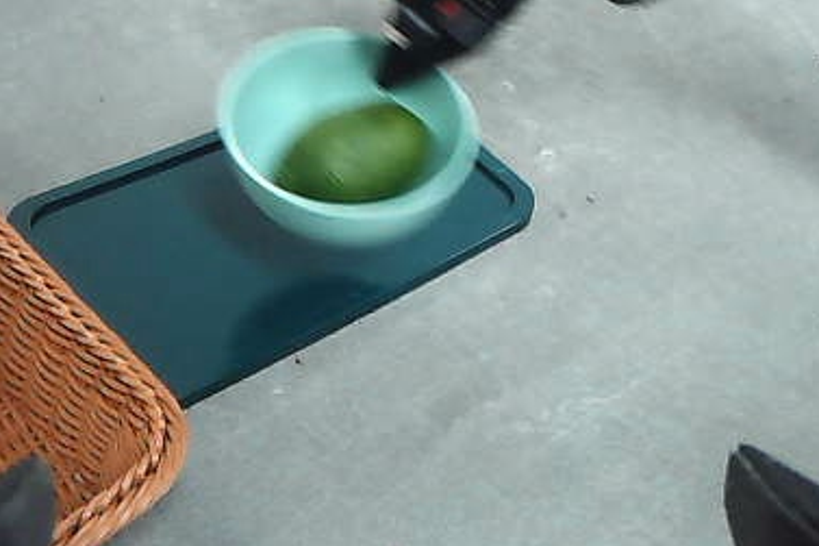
Horizontal direction for moving the dark tray located at (183, 275) to the wicker basket located at (31, 373)? (left/right)
Answer in JSON. Answer: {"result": "left"}
In camera terms, the target is the green avocado located at (355, 153): what left/right, up/down and forward/back move should the teal bowl located at (335, 203) make to get there? Answer in inches. Use signs: + is right and up and forward. Answer in JSON. Answer: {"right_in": 0.4, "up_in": 1.0, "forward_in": 0.4}
The wicker basket located at (31, 373) remains still. In the picture, must the green avocado travel down or up to get to it? Answer in JSON. Answer: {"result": "down"}
Moving the gripper 6 inches ahead, are its fingertips left short of the wicker basket located at (31, 373)? Answer in JSON. Answer: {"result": true}
Relative to the photo, should the dark tray located at (183, 275) be pushed down or up so it arrives at the green avocado? Answer in JSON. Answer: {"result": "up"}
would the gripper's fingertips end up beyond the dark tray located at (183, 275) after going 6 inches forward? Answer in JSON. Answer: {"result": false}
